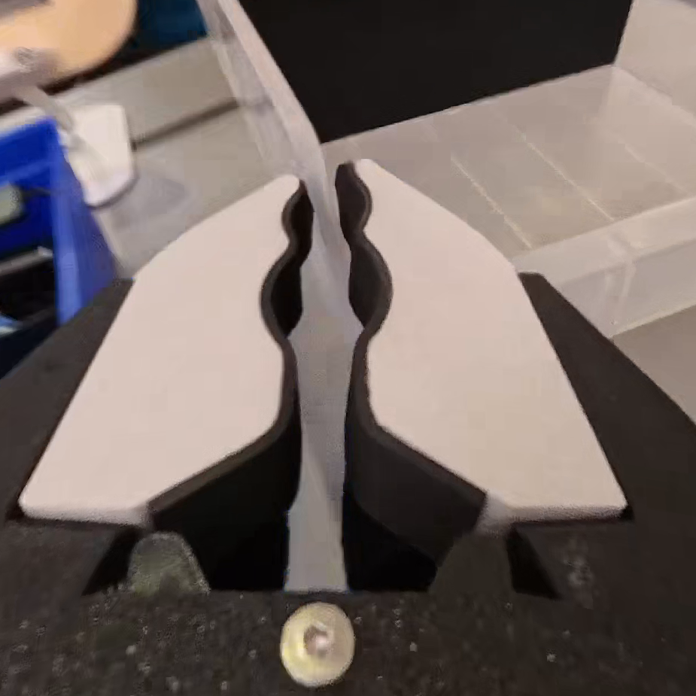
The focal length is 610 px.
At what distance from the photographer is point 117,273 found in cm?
37.1

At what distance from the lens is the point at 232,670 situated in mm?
54

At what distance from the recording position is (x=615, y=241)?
15.0 cm

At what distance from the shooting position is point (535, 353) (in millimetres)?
84

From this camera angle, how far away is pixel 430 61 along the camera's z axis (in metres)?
0.25

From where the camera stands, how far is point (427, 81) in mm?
254

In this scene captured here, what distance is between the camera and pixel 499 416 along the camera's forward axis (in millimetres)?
76

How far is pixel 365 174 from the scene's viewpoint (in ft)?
0.37

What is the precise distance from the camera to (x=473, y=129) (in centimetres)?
26.3
